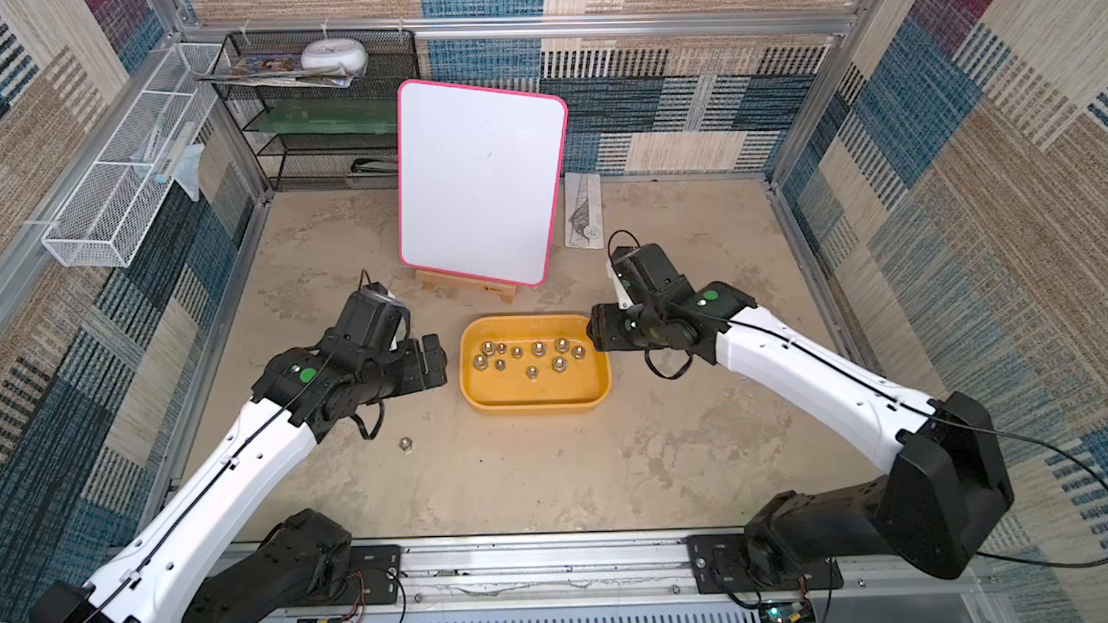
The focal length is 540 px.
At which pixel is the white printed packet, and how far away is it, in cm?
(583, 189), 120.4 cm
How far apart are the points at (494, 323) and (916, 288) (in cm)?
69.5
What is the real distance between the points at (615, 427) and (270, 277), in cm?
71.5
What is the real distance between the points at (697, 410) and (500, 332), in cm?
35.3
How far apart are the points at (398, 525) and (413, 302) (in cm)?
38.4
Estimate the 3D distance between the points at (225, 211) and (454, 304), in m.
0.53
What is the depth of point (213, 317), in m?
1.07
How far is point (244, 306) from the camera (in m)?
1.03
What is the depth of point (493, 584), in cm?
74.4
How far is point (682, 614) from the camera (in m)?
0.72
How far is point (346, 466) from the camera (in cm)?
84.7
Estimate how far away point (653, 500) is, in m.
0.81
